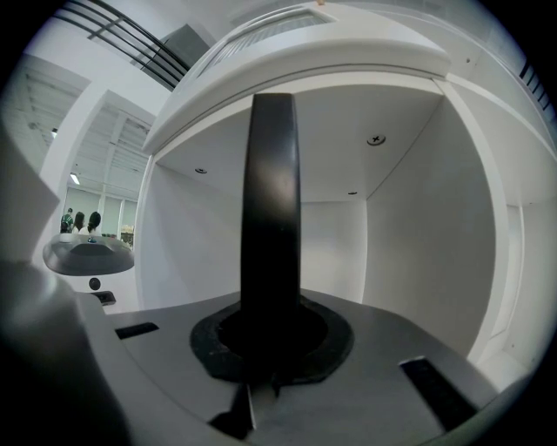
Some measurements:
**Question:** Where along the depth axis is pixel x=186, y=179, counting from the camera? In millimeters, please. No need to be exact. Spell it out.
**Answer:** One hundred fifty-eight millimetres

**Question:** Where along the depth axis is pixel x=193, y=246, counting from the camera? In millimeters, please. No need to be exact. Spell it out.
**Answer:** One hundred seventy-two millimetres

**Question:** Where along the depth axis is pixel x=306, y=195, counting from the camera? In millimeters, please. No need to be exact. Spell it out.
**Answer:** Two hundred thirty-five millimetres

**Question:** Where along the depth axis is pixel x=335, y=246, counting from the camera? In millimeters, please. No need to be exact. Spell it out.
**Answer:** Two hundred fifty-one millimetres

**Question:** Where along the depth axis is pixel x=330, y=146, counting from the camera? In millimeters, please. No need to be exact. Spell it out.
**Answer:** Ninety-eight millimetres

